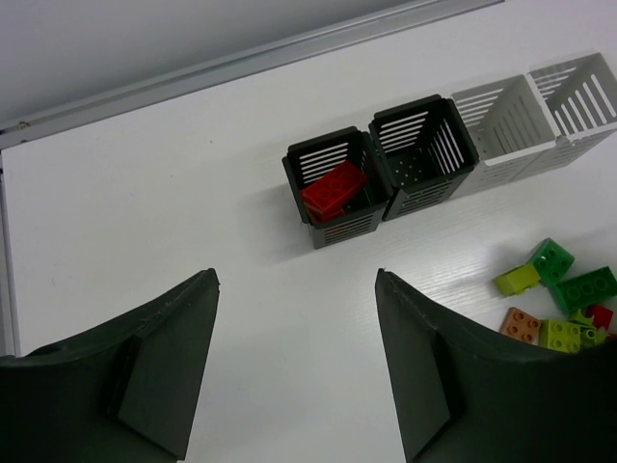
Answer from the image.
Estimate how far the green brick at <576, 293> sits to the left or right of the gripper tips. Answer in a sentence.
Compared with the fingertips, the green brick at <576, 293> sits off to the side by 29.3 cm to the right.
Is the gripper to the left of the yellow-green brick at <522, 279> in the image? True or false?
True.
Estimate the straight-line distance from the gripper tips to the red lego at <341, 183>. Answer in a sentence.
From the end effector fingertips to the red lego at <341, 183> it is 25.5 cm.
